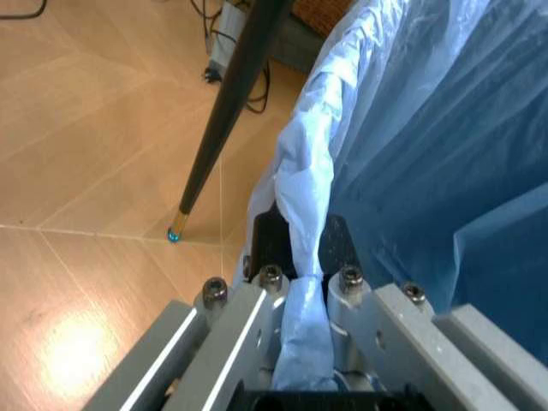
[request] Do you have the floor in sight? Write 1 for yes and 0 for no.
[reply] 1
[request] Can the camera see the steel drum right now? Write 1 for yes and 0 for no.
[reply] 0
